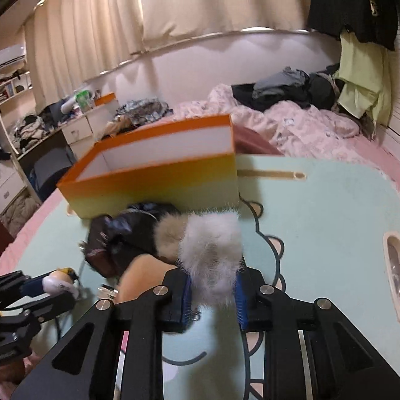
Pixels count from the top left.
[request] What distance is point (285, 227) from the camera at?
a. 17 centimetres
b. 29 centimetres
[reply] a
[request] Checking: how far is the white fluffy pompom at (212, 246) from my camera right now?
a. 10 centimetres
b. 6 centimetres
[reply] a
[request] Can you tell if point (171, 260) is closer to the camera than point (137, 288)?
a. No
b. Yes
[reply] a
